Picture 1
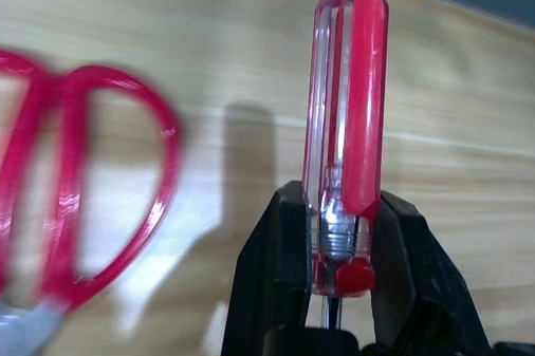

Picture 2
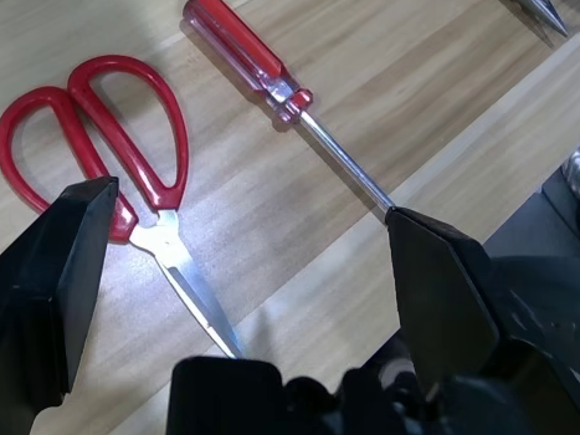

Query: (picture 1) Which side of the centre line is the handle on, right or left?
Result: Left.
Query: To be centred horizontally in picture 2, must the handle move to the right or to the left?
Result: Right.
